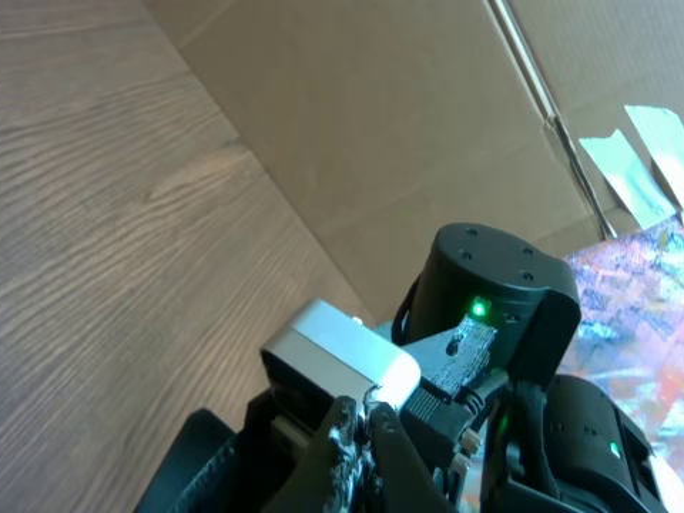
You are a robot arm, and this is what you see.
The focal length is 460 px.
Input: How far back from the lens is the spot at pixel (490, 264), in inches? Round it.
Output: I'd say 8 in.
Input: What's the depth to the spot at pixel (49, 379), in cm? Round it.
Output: About 40 cm.
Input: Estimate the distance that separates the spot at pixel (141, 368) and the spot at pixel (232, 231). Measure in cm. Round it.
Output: 25 cm or so.
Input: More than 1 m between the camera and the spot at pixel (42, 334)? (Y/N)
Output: N
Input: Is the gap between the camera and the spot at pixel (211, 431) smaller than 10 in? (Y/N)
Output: Y
